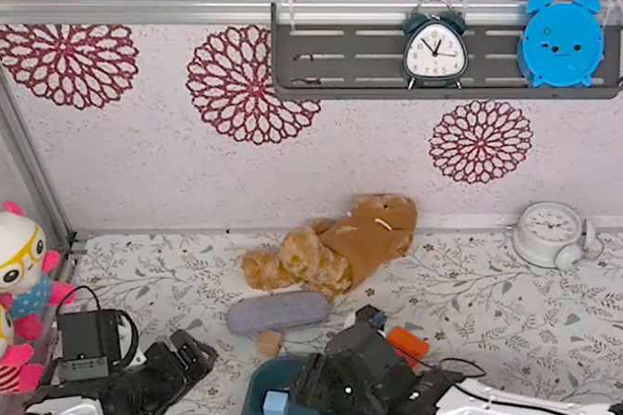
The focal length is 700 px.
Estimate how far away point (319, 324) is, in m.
1.098
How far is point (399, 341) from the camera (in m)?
1.100
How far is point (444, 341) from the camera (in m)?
1.094
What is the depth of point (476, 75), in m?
0.959
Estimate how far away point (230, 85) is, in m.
1.059
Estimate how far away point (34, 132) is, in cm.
110.5
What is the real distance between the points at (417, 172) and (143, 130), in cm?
45.6
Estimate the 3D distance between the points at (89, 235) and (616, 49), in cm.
92.4
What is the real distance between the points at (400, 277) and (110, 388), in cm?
59.4
